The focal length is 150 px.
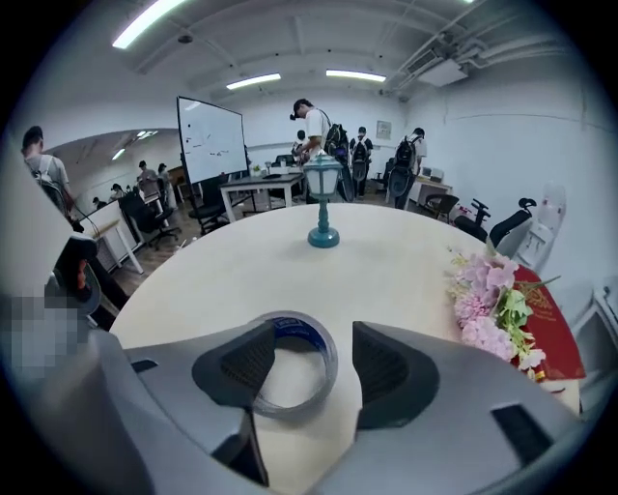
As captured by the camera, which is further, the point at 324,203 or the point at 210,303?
the point at 324,203

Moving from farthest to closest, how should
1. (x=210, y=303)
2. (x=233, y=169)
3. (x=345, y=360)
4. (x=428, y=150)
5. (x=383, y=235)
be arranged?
(x=428, y=150), (x=233, y=169), (x=383, y=235), (x=210, y=303), (x=345, y=360)

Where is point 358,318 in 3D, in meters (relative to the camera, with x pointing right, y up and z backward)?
(0.062, -0.090, -0.178)

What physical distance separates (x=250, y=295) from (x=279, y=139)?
190.52 inches

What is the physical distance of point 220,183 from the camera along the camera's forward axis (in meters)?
1.62

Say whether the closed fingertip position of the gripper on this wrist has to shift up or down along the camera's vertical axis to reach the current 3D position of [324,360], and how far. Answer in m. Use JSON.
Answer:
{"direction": "down", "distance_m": 0.062}

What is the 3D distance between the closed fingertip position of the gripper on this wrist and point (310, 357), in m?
0.07

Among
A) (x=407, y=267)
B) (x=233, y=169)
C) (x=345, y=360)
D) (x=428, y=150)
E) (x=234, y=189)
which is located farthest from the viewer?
(x=428, y=150)

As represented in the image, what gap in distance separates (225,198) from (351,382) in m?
1.79

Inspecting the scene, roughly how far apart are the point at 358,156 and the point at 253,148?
3.16m

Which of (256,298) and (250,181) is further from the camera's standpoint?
(250,181)

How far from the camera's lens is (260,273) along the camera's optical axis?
258mm

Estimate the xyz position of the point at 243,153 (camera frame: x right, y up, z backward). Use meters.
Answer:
(-1.072, 1.535, -1.938)

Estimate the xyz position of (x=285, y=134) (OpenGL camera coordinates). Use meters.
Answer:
(-0.764, 3.346, -3.553)

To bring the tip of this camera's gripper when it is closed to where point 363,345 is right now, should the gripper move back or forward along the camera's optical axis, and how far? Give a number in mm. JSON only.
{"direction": "back", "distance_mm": 23}

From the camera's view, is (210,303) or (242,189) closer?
(210,303)

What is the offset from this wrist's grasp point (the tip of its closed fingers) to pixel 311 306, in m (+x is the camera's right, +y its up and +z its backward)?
(0.007, -0.026, -0.090)

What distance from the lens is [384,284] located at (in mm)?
224

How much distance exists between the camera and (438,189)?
2.26m

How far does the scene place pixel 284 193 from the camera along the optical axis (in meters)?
2.26

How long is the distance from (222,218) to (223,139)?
116.9 cm

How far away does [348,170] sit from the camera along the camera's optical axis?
1432 millimetres

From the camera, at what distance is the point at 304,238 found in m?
0.36

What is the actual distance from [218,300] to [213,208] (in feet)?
6.08

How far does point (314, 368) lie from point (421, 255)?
0.31 metres

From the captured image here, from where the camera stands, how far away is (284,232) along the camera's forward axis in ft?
1.29

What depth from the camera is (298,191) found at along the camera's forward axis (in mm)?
2338
